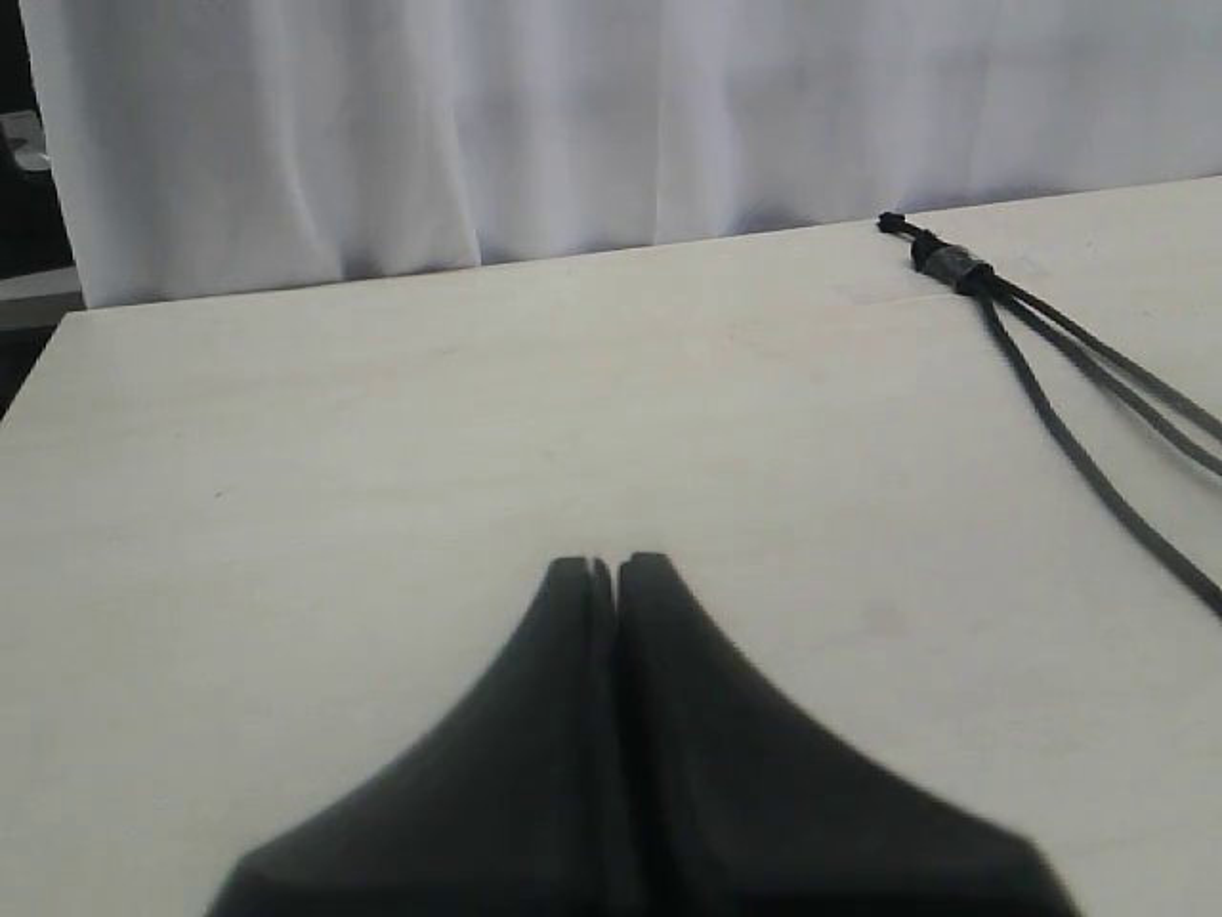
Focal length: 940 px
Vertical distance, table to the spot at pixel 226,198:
69 mm
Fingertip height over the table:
180 mm
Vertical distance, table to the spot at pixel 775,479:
0 mm
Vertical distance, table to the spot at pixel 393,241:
28 mm
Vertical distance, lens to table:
272 mm
